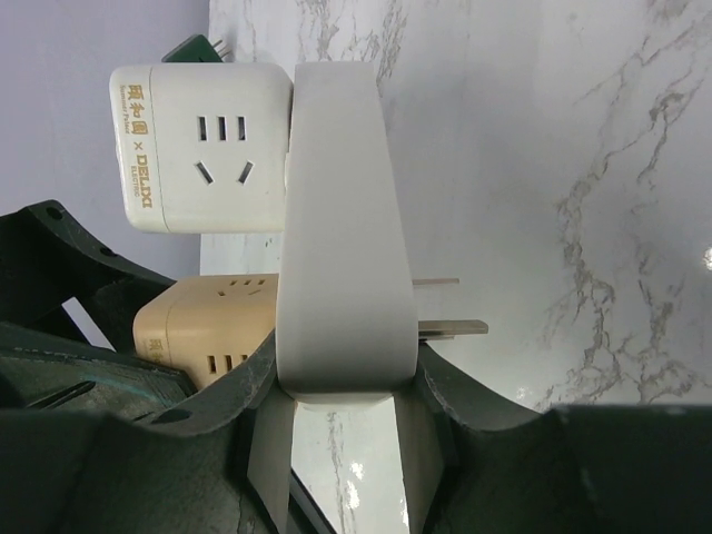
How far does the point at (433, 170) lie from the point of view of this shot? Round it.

Its depth is about 8 inches.

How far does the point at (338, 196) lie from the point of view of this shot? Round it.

Its depth is about 5 inches.

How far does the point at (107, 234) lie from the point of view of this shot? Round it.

Its depth is about 27 inches.

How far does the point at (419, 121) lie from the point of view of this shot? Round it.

Its depth is about 8 inches.

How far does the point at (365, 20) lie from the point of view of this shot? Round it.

Its depth is about 10 inches.

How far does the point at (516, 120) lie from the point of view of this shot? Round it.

Its depth is about 6 inches.

